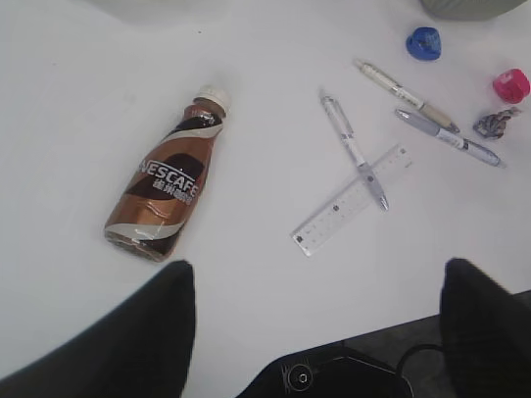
Looking down the gripper's axis, the fingertips are behind the bottle seen at x=147, y=222 by 0.239 m.
Laterally, the bottle seen at x=147, y=222 lies away from the gripper tips by 0.133 m left.
